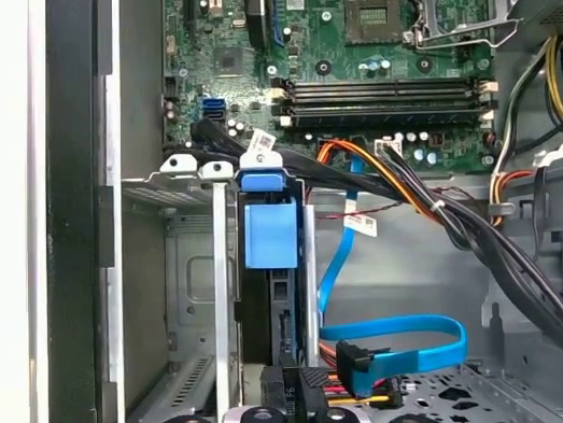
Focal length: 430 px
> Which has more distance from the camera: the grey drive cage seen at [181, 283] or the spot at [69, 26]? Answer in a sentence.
Out of the spot at [69, 26] and the grey drive cage seen at [181, 283], the one further from the camera is the grey drive cage seen at [181, 283].
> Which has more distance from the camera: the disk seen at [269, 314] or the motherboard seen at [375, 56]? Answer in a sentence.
Out of the motherboard seen at [375, 56] and the disk seen at [269, 314], the one further from the camera is the motherboard.
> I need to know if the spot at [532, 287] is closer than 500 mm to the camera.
Yes.
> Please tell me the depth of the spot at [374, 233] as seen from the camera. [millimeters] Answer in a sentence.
From the lens, the spot at [374, 233] is about 275 mm away.
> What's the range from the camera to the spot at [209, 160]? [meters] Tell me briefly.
The depth of the spot at [209, 160] is 0.262 m.
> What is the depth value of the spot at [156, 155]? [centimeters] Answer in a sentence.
The z-distance from the camera to the spot at [156, 155] is 29.1 cm.
